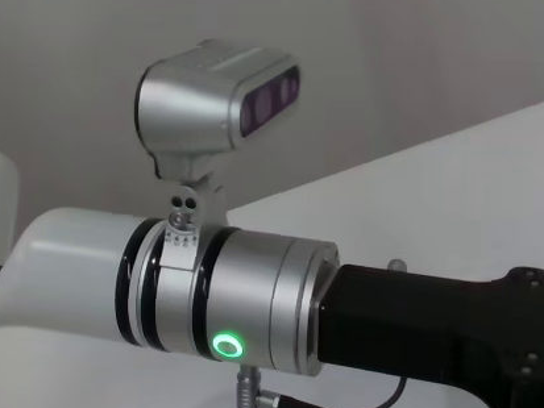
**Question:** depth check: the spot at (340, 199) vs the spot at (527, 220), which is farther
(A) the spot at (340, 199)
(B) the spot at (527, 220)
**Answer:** A

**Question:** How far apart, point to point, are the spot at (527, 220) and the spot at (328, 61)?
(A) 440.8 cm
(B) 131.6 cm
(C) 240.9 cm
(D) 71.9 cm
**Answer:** D

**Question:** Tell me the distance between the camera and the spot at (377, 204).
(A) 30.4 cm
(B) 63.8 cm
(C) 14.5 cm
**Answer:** B

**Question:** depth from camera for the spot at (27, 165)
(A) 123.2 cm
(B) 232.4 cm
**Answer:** A

